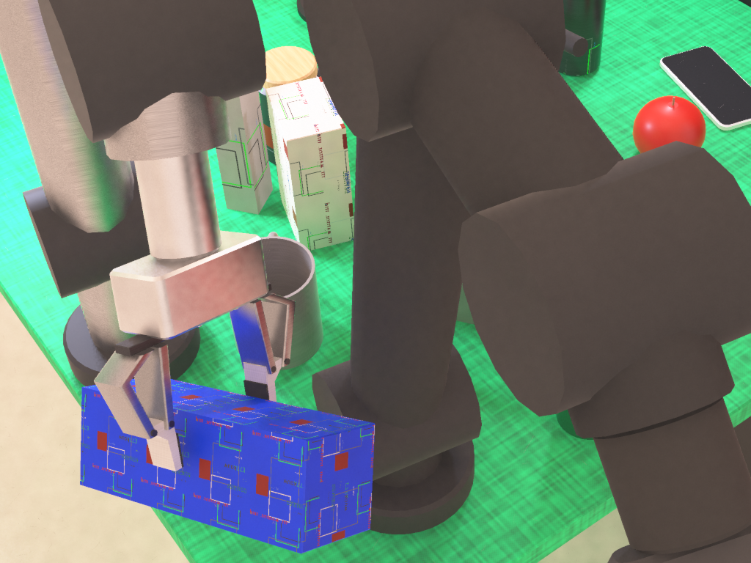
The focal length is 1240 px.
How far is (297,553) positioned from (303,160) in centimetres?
40.7

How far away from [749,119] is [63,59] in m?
0.963

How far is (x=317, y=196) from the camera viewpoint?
4.311ft

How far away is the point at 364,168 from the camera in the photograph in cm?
78.2

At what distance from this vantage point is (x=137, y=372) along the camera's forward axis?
30.30 inches

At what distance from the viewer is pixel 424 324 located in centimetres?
89.8

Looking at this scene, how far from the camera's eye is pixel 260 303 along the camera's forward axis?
2.789 feet

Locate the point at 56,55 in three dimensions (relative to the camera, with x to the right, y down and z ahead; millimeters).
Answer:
(-202, -143, 784)

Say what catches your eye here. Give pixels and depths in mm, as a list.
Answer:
- box [245,157]: 1352 mm

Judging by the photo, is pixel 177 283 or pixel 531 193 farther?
pixel 177 283

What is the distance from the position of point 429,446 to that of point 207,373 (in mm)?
298

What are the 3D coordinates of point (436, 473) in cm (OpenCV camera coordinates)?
(5.5, 17.2, 110.6)

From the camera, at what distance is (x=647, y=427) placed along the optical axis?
0.585m

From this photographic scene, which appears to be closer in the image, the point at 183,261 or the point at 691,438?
the point at 691,438

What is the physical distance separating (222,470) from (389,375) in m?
0.196

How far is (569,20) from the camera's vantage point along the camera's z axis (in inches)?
59.02

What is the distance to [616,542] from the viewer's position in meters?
2.178

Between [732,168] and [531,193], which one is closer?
[531,193]
